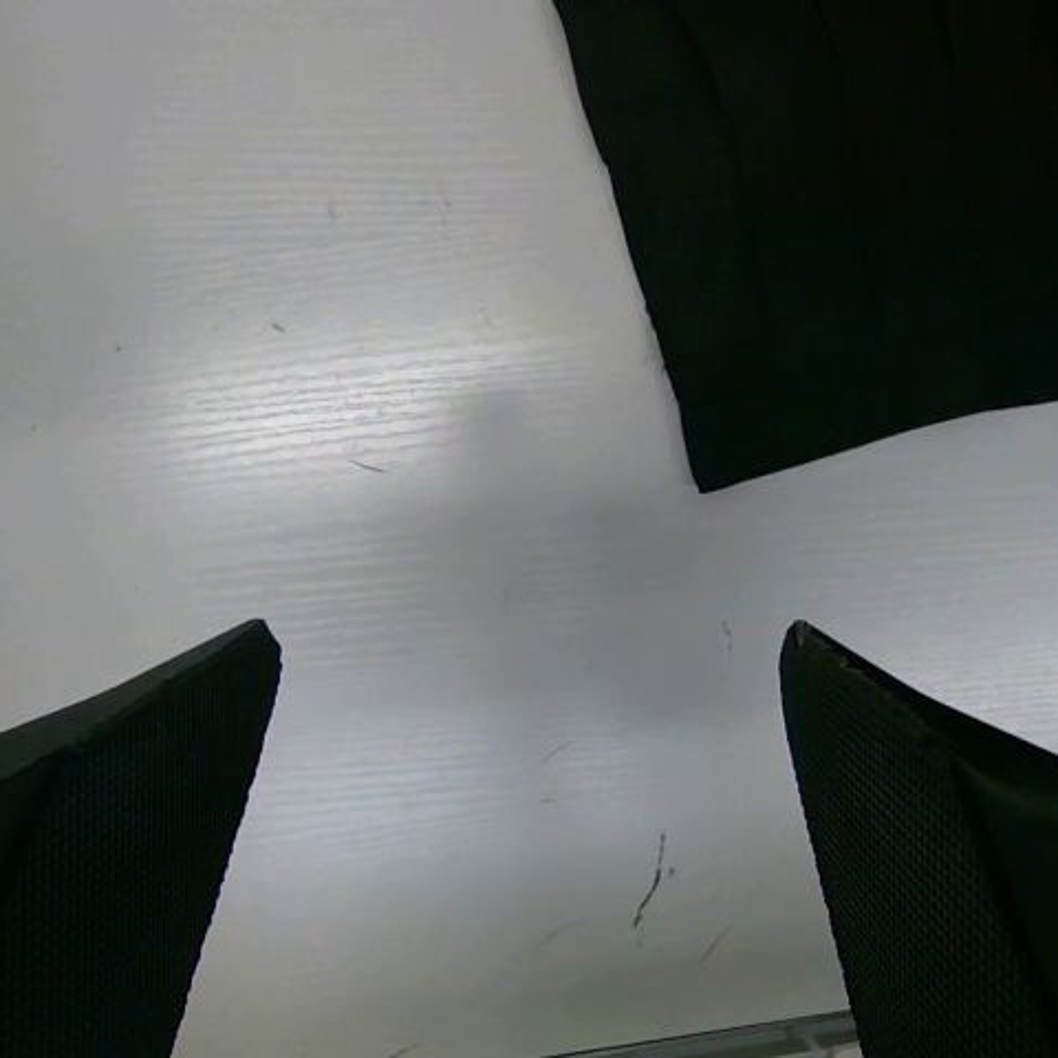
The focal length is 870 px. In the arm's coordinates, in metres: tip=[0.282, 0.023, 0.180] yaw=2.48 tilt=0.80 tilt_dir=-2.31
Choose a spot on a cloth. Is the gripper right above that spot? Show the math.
Cloth: at (907, 214)
Where the gripper would land: (504, 541)
Offset right in the picture: about 0.141 m
Offset up in the picture: about 0.118 m
Picture right, in the arm's axes = (cos(yaw), sin(yaw)) = (cos(2.48), sin(2.48)) = (-0.789, 0.614)
Picture up, in the arm's axes = (-sin(yaw), cos(yaw)) = (-0.614, -0.789)
Move = offset right * picture right + offset up * picture up = 0.141 * (-0.789, 0.614) + 0.118 * (-0.614, -0.789) = (-0.184, -0.007) m
Goal = tip + move = (0.282, 0.023) + (-0.184, -0.007) = (0.098, 0.016) m
Length of the move = sqrt((-0.184)^2 + (-0.007)^2) = 0.184 m
Lined up (within 0.02 m)? 0.184 >= 0.02, so no
